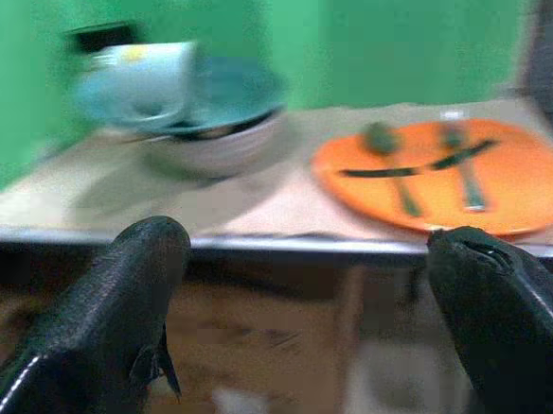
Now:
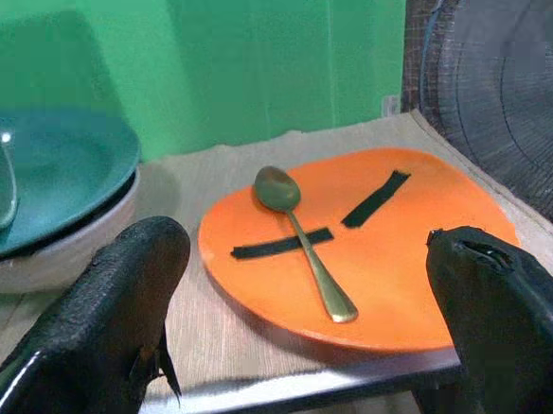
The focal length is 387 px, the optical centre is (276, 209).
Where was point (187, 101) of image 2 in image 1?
[322, 65]
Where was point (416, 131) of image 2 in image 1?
[518, 114]
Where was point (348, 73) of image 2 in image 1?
[465, 55]
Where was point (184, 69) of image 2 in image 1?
[325, 38]
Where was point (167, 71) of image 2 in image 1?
[312, 38]
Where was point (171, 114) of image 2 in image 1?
[308, 74]
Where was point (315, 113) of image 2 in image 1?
[428, 88]
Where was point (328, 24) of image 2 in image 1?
[454, 10]
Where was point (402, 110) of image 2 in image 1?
[511, 95]
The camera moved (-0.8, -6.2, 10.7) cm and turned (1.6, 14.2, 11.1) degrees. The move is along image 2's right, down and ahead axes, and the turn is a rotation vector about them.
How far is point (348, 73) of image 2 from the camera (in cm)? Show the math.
Match in image 1: (465, 55)
Lens distortion: small
Without the rotation = (465, 55) rotated by (-1.6, -14.2, -11.1) degrees = (328, 56)
Disparity in x = 328 − 348 = -20 px
Pixels from centre = 328 − 276 = 52 px
Depth = (focal length × move right − pixels from centre × move ahead) ÷ disparity = (387 × (-0.8) − 52 × 10.7) ÷ (-20) = (-309.6 − 556.4) ÷ (-20) = -866 ÷ (-20) = 43.3 cm
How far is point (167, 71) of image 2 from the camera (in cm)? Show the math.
Match in image 1: (312, 38)
Lens distortion: small
Without the rotation = (312, 38) rotated by (-1.6, -14.2, -11.1) degrees = (183, 53)
Disparity in y = 53 − 71 = -18 px
Pixels from centre = 53 − 209 = -156 px
Depth = (focal length × move down − pixels from centre × move ahead) ÷ disparity = (387 × (-6.2) − (-156) × 10.7) ÷ (-18) = (-2399.4 − (-1669.2)) ÷ (-18) = -730.2 ÷ (-18) = 40.6 cm
